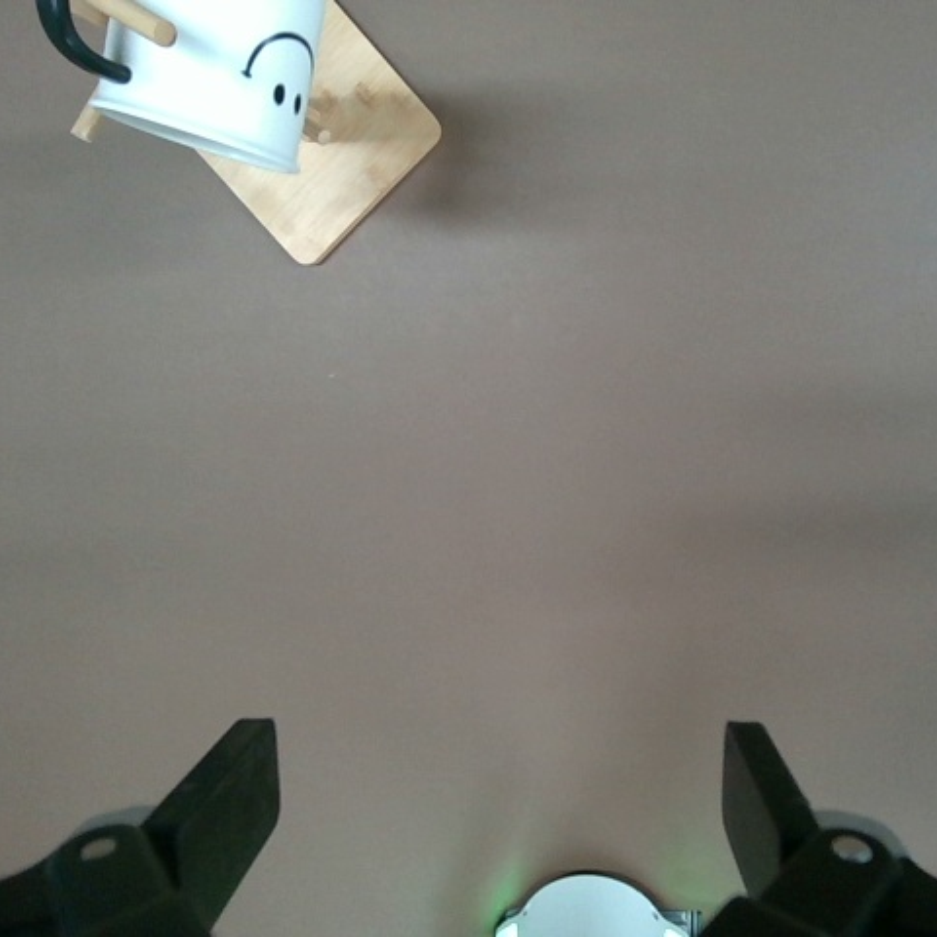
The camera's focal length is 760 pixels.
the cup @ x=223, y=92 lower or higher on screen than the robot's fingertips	higher
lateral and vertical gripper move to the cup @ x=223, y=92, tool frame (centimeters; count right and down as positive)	(-14, -22)
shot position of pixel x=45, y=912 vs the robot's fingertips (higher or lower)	lower
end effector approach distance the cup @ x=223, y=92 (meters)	0.19
